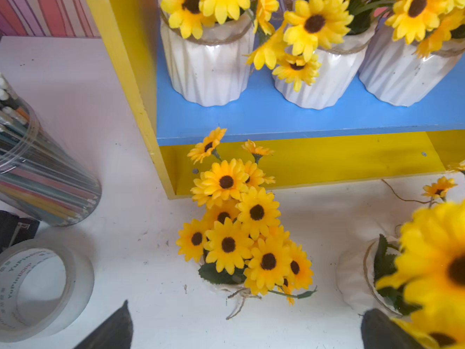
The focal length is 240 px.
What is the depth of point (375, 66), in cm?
28.0
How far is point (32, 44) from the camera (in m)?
0.450
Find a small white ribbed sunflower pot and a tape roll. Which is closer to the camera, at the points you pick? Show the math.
Small white ribbed sunflower pot: at (340, 61), depth ~ 22.1 cm
Tape roll: at (2, 323), depth ~ 24.7 cm
Depths: 22.1 < 24.7
Answer: small white ribbed sunflower pot
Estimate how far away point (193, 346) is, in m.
0.290
